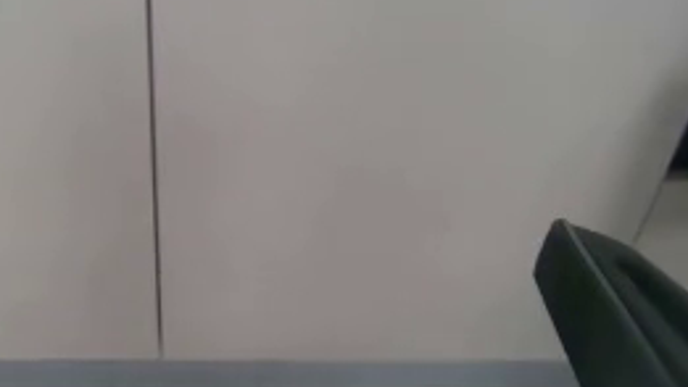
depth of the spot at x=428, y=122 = 27.5 in
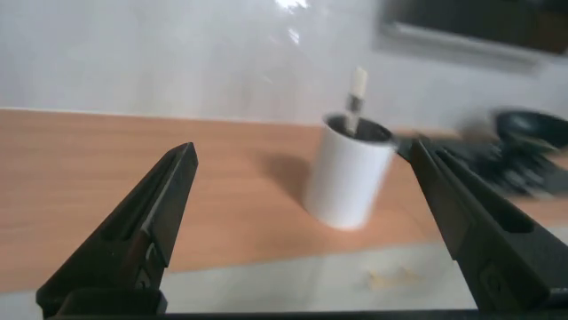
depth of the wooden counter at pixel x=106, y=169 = 24.1 in
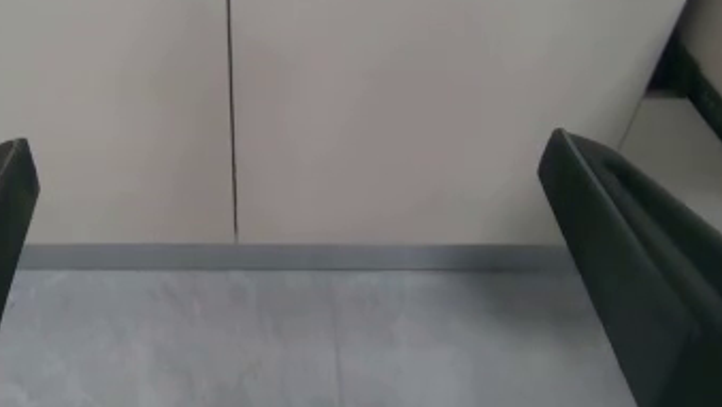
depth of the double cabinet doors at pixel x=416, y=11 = 25.3 in
